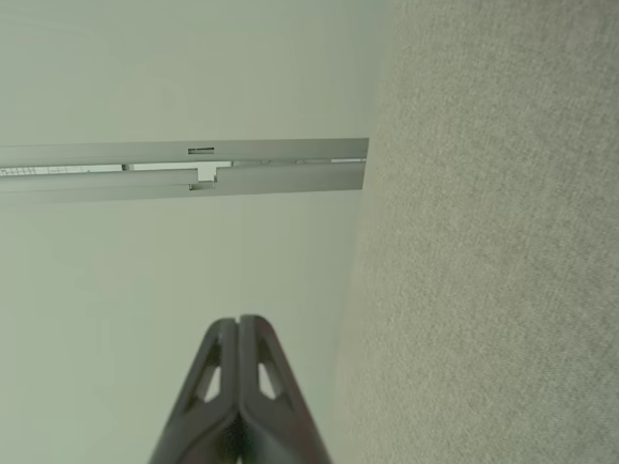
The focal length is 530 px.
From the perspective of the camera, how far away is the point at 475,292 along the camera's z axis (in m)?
0.242

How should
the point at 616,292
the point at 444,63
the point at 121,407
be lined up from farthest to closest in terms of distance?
1. the point at 121,407
2. the point at 444,63
3. the point at 616,292

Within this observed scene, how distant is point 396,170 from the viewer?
0.332 metres

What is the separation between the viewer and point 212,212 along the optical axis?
70.6cm

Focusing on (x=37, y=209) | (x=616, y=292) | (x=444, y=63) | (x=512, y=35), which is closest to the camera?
(x=616, y=292)

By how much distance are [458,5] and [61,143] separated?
20.62 inches

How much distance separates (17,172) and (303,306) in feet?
1.461

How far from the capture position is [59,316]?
72.0 cm

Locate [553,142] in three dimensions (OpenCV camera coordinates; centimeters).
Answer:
(8.1, -3.0, 19.8)

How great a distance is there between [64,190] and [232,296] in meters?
0.280

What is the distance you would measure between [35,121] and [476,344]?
576 mm

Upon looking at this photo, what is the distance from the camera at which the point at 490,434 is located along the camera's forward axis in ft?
0.763

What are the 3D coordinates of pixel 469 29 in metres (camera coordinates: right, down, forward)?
(0.068, -0.087, 0.252)

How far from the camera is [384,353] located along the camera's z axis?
1.145 feet

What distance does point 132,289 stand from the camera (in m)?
0.727

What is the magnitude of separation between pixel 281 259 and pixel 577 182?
592mm

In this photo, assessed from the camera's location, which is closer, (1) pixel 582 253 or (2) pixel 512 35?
(1) pixel 582 253

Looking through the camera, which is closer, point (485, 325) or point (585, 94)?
point (585, 94)

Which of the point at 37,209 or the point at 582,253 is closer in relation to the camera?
the point at 582,253

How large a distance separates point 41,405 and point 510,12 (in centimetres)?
84.8

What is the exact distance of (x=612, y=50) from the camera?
0.175 m

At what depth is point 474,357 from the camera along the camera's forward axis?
244 millimetres

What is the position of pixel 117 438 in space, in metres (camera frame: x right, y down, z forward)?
(-0.337, 0.364, 0.851)
